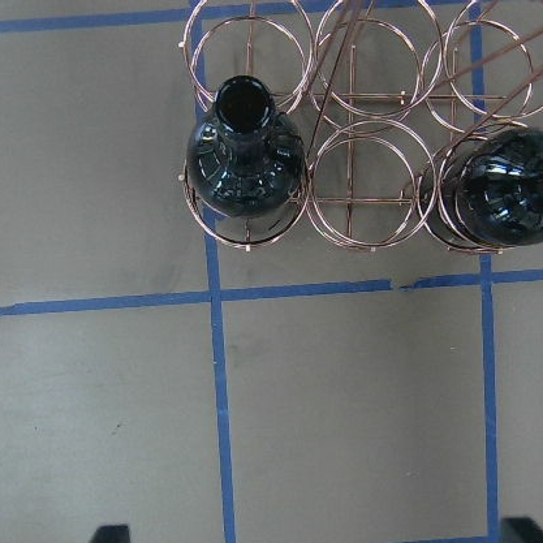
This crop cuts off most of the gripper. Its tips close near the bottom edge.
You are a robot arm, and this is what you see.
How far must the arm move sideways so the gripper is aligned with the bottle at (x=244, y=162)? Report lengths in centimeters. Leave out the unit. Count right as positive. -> -2.4
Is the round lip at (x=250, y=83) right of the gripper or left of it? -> left
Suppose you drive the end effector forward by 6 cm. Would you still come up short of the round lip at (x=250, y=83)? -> Yep.
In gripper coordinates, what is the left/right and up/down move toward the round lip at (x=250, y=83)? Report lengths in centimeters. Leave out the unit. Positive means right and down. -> [-1.9, -14.9]
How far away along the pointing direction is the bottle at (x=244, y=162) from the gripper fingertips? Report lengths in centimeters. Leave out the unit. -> 17.6
